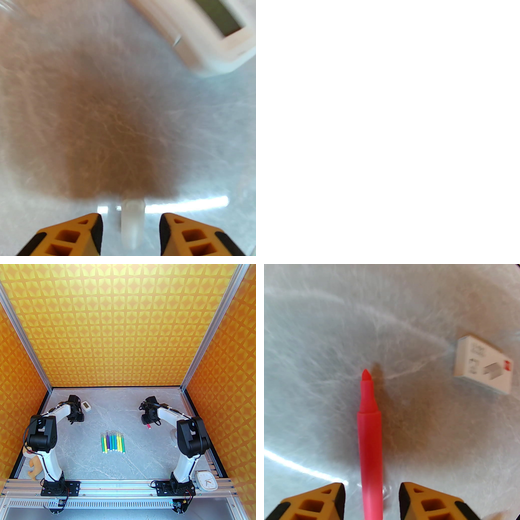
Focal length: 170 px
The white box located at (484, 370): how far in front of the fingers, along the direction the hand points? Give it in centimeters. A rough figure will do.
4 cm
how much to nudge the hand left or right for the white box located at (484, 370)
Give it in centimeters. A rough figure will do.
Right by 8 cm
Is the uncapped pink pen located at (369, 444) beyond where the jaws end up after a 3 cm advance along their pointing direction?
No
